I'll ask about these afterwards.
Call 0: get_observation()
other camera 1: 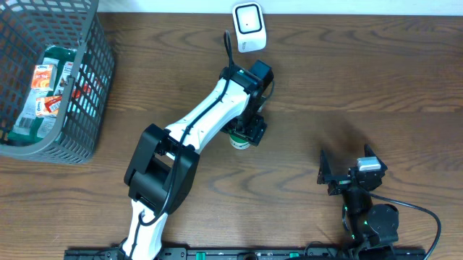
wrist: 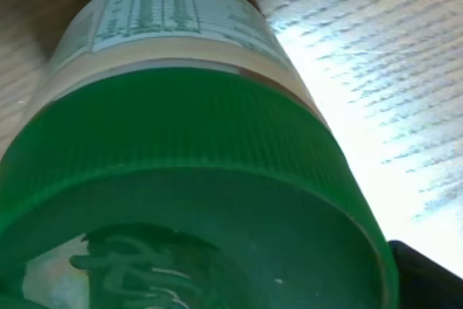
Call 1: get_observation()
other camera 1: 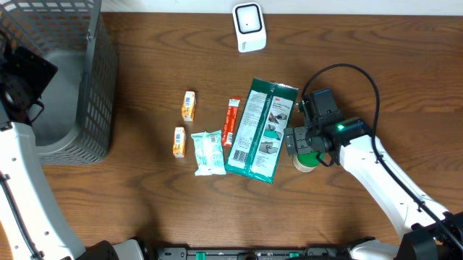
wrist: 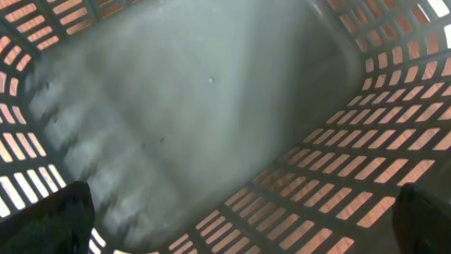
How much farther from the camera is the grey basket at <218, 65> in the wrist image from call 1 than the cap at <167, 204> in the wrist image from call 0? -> 312 mm.
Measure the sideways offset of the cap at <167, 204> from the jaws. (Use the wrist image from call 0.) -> Left 3 mm.
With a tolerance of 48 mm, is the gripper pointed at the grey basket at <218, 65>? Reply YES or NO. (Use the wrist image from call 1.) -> NO.
